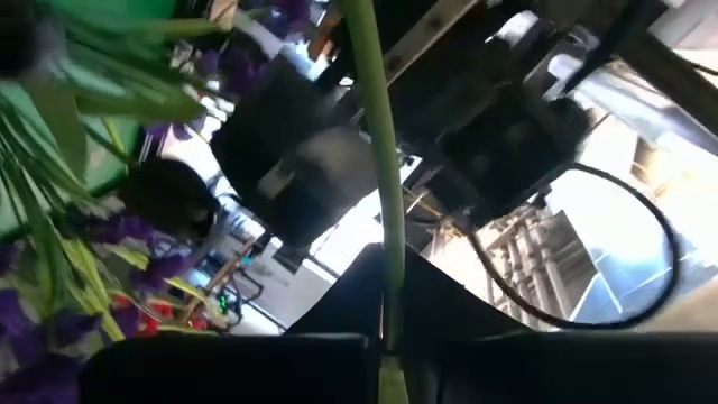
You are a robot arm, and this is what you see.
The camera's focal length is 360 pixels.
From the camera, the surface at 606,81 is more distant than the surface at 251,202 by 246 cm.
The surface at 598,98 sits 263 cm from the camera.
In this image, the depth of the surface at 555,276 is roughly 271 cm.
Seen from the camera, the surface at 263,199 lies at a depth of 15 cm.
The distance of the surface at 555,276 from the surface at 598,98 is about 135 cm.
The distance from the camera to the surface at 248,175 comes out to 14 cm.
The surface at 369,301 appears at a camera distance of 7 cm.
